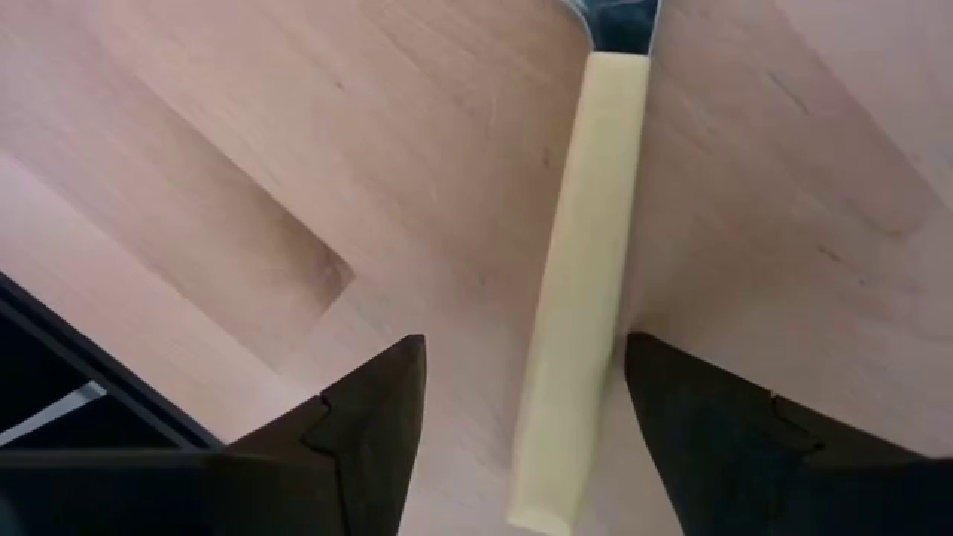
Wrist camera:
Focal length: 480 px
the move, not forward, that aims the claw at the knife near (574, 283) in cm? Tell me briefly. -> Approximately 0.5 centimeters right and 2.6 centimeters up.
